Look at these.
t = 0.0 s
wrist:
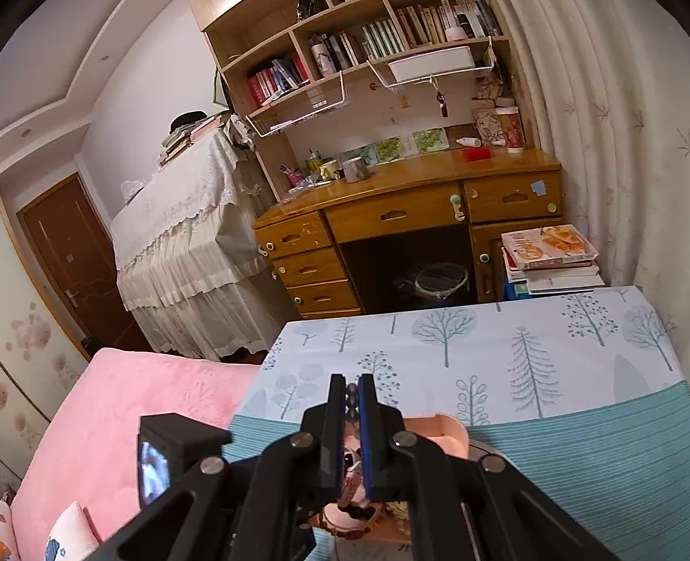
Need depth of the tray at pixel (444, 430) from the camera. around 25.8 cm
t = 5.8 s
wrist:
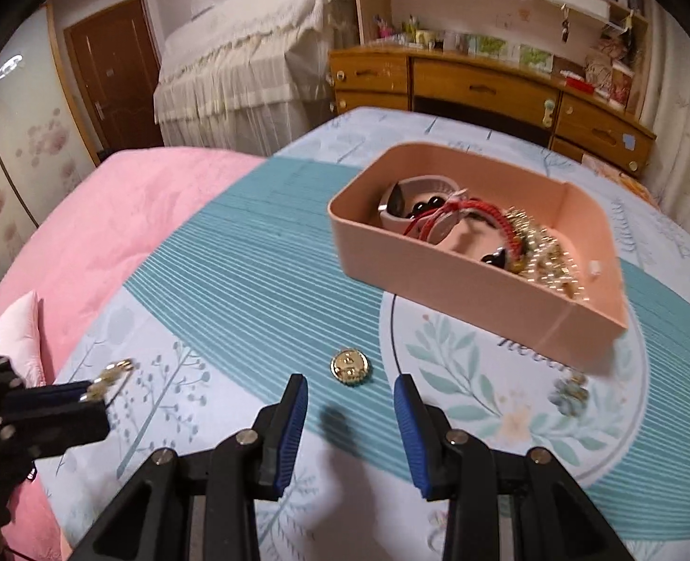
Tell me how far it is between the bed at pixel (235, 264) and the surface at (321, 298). around 8.0 cm
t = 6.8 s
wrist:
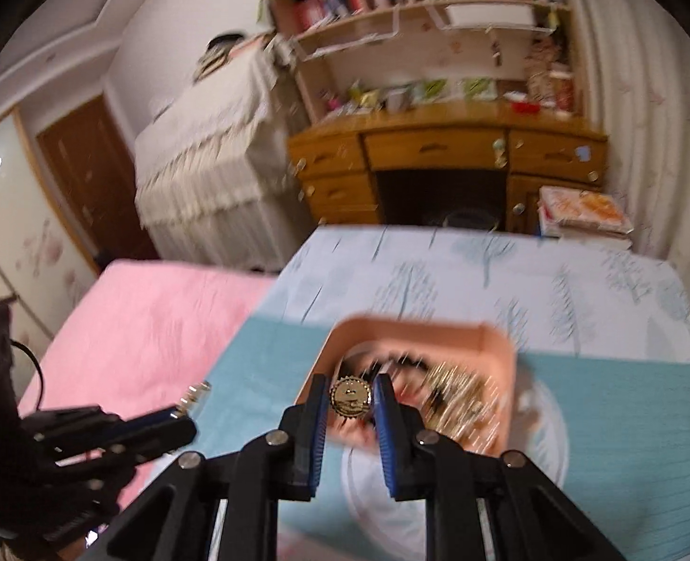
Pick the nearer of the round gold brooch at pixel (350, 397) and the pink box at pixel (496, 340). the round gold brooch
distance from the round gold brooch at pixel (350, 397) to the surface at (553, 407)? around 21.6 cm
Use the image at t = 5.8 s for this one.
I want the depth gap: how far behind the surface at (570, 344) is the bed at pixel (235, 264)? around 9.5 cm
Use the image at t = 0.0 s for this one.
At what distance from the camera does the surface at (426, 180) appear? around 85.1 cm
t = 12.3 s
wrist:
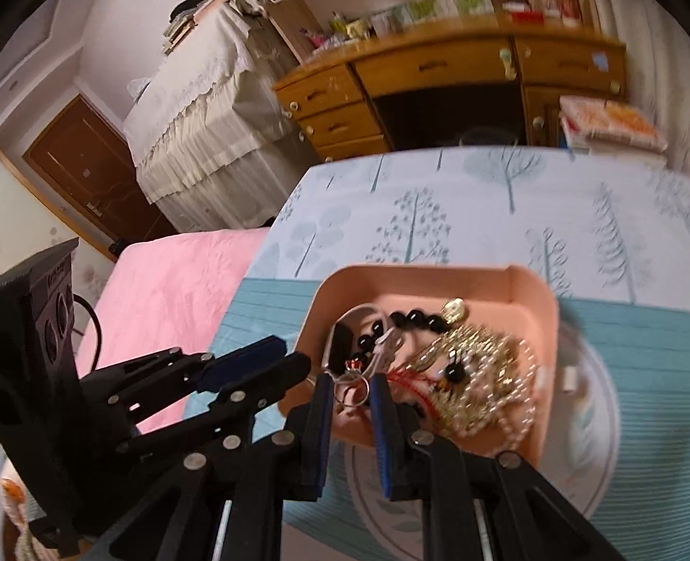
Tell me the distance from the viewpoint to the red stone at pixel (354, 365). around 19.4 cm
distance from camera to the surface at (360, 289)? around 24.5 cm
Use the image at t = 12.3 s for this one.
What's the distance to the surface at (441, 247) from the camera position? around 25.5 cm
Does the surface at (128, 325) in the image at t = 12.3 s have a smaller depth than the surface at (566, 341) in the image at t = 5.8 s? no
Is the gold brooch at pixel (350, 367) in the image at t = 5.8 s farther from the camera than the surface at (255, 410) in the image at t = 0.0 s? no
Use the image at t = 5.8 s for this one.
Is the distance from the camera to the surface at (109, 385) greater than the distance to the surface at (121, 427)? yes
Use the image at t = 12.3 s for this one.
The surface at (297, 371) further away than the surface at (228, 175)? no
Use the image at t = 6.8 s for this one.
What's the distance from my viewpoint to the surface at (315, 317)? around 37.4 cm
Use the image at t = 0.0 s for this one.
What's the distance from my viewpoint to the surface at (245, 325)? around 141.2 cm
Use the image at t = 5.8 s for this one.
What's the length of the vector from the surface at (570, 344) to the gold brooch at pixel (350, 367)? around 12.1 cm
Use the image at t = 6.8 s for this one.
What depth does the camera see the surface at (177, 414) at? around 13.0 cm
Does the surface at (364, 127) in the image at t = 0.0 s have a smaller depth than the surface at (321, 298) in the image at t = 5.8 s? no
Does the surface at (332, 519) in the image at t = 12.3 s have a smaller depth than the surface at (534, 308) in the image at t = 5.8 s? no
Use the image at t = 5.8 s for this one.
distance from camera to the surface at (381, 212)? around 19.1 cm
